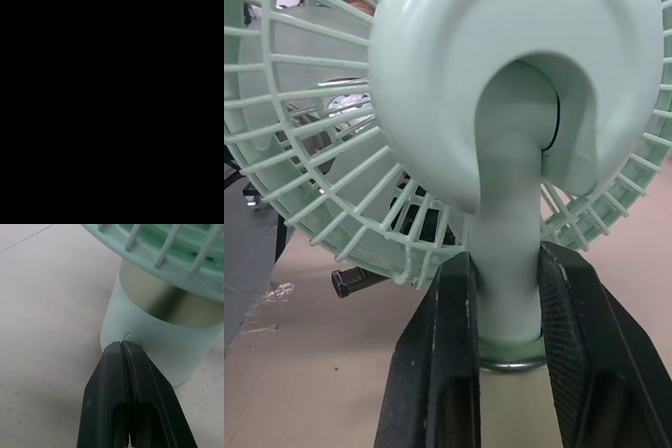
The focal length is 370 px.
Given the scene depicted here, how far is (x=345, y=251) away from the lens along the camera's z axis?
0.101 m

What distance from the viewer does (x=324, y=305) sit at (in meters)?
0.273

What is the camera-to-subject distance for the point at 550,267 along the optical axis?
77 millimetres

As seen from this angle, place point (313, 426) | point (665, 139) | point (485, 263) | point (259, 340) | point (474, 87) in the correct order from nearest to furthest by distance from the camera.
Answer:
point (474, 87) < point (485, 263) < point (665, 139) < point (313, 426) < point (259, 340)

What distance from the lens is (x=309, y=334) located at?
24.8 cm

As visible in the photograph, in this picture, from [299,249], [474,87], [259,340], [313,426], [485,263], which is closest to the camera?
[474,87]

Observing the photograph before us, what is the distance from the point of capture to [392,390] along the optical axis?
0.062 metres

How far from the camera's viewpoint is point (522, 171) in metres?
0.076

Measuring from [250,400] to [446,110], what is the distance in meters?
0.217

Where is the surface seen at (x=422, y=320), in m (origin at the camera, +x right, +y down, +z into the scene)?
(-0.005, 0.018, 0.070)

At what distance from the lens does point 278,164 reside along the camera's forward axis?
100mm

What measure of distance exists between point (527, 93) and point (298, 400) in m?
0.207

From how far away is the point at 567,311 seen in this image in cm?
6.6

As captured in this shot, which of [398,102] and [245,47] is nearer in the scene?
[398,102]

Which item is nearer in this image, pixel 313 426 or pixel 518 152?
pixel 518 152

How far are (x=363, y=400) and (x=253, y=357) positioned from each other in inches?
3.24

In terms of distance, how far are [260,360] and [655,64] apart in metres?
0.253

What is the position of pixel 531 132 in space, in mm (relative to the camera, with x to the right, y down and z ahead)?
(17, -18, 72)

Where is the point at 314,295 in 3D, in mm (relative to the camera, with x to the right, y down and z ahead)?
(-100, 54, 284)

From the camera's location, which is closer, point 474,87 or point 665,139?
point 474,87

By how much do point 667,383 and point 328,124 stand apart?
97 mm

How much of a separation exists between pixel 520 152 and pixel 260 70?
65 millimetres

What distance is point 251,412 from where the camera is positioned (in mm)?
200
